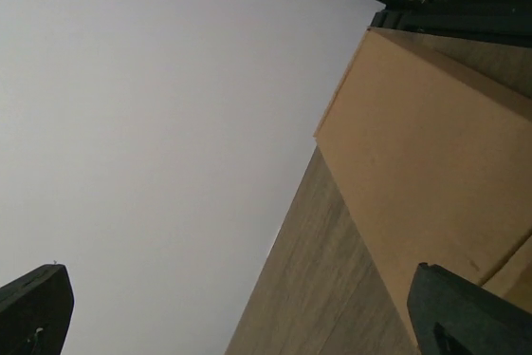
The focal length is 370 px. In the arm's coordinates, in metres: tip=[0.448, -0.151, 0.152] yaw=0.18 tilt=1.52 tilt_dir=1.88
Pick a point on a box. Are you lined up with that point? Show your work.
Box: pixel (429, 144)
Going straight down, the gripper lands at: (503, 352)
Offset right in the image: about 0.023 m (measured parallel to the ground, though from here the point appears left of the landing spot)
Offset up in the image: about 0.081 m
Image right, in the arm's axes = (cos(yaw), sin(yaw)) = (cos(0.18), sin(0.18)) = (0.984, 0.179)
Image up, in the arm's axes = (-sin(yaw), cos(yaw)) = (-0.179, 0.984)
Move = offset right * image right + offset up * image up = 0.023 * (0.984, 0.179) + 0.081 * (-0.179, 0.984) = (0.008, 0.084) m
New position = tip + move = (0.448, -0.151) + (0.008, 0.084) = (0.456, -0.067) m
Distance to move = sqrt(0.008^2 + 0.084^2) = 0.084 m
Lined up (within 0.02 m)? 0.084 >= 0.02, so no
